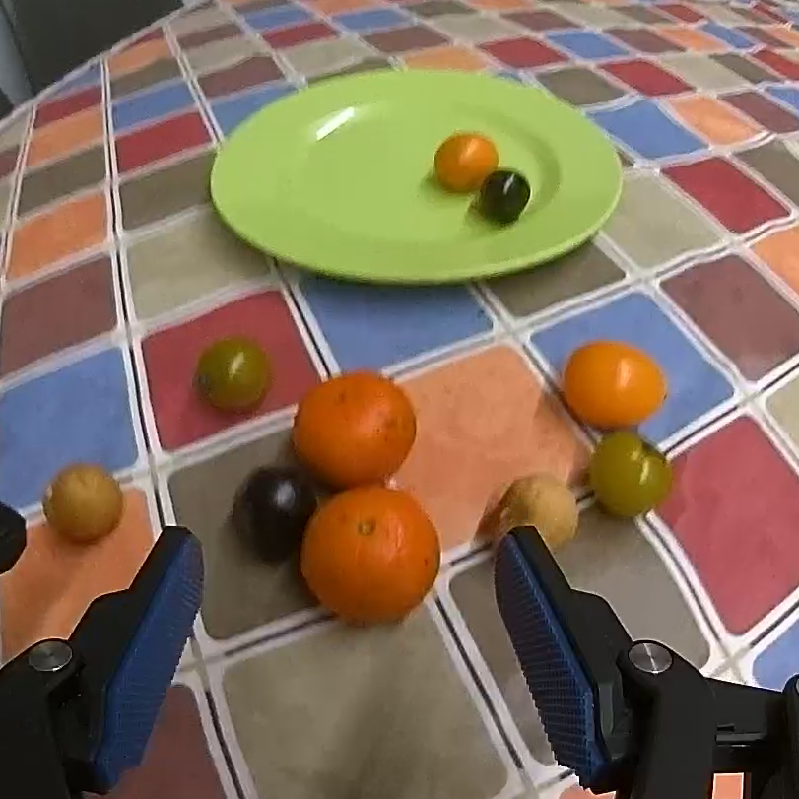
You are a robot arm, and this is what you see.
(1) I'm curious, which is larger in real life, the orange fruit seen at <369, 550> or the green fruit seen at <632, 475>?
a: the orange fruit
b: the green fruit
Solution: a
(2) The orange fruit seen at <369, 550> is the destination. Which way should the green fruit seen at <632, 475> be pushed: left or right?
a: left
b: right
Solution: a
(3) Using the plate seen at <326, 181> as the baseline, is the tangerine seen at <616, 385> farther from the camera or closer to it?
a: farther
b: closer
Solution: b
(4) the move from the plate seen at <326, 181> to the green fruit seen at <632, 475> in camera left/right, up/down, forward/back?
a: left: 10 cm, then down: 14 cm, then back: 15 cm
b: right: 10 cm, then up: 14 cm, then back: 15 cm
c: left: 10 cm, then up: 14 cm, then back: 15 cm
d: right: 10 cm, then down: 14 cm, then back: 15 cm
Solution: d
(5) Relative position in the image: is the orange fruit seen at <369, 550> right or left of the tangerine?
a: left
b: right
Solution: a
(6) The orange fruit seen at <369, 550> won't move. To reach it, does the plate seen at <326, 181> go up or down in the image?
a: up
b: down
Solution: b
